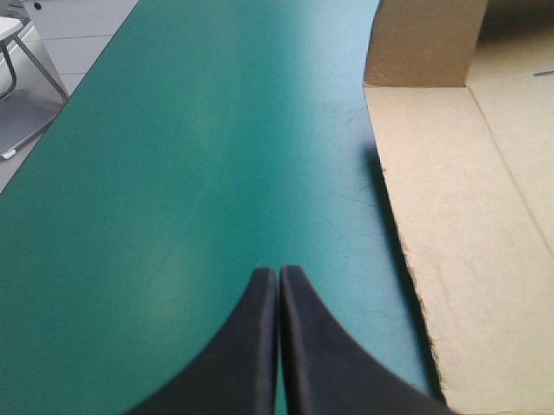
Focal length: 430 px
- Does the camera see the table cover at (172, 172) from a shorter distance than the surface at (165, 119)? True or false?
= True
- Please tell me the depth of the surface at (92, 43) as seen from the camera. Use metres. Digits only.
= 1.551
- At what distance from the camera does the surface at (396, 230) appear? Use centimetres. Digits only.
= 32.4
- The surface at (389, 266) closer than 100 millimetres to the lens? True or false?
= False
